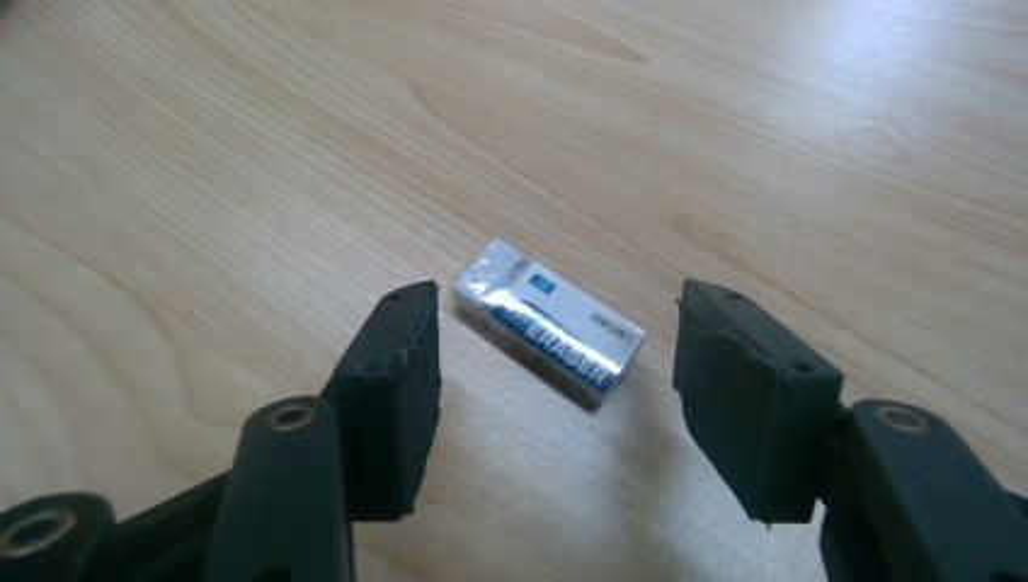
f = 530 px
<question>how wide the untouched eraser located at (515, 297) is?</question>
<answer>Approx. 2 cm.</answer>
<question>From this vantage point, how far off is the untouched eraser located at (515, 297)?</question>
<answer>Approx. 12 cm.</answer>
